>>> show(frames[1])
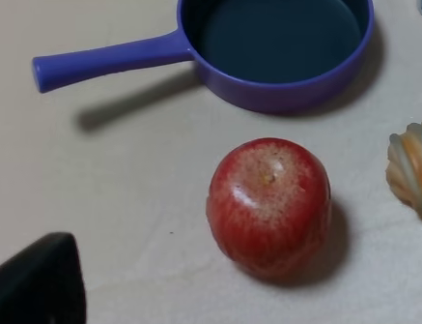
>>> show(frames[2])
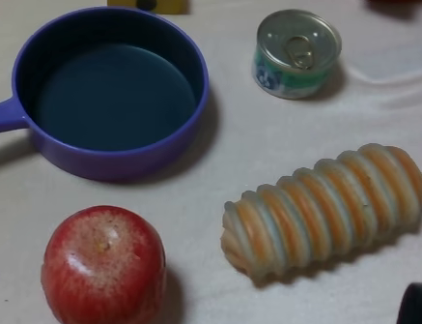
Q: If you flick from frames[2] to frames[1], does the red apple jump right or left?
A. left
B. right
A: B. right
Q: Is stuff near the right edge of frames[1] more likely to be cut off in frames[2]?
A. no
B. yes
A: A. no
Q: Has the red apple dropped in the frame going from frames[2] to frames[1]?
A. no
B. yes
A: A. no
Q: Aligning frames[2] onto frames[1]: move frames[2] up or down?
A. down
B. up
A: B. up
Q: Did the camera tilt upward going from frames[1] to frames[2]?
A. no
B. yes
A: B. yes
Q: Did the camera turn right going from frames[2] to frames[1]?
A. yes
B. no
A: B. no
